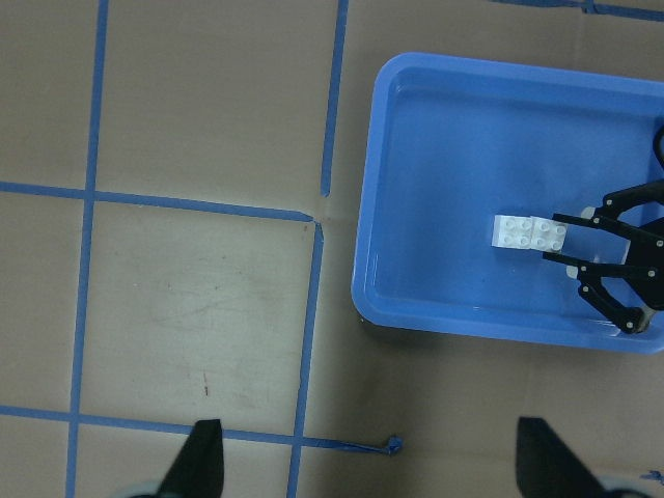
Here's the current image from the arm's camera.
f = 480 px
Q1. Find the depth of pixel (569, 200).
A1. 0.497 metres

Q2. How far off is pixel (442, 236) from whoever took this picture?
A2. 0.499 metres

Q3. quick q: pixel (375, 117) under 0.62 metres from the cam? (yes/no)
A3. yes

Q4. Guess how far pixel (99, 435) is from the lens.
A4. 0.518 metres

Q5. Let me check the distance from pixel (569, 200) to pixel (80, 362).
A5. 0.543 metres

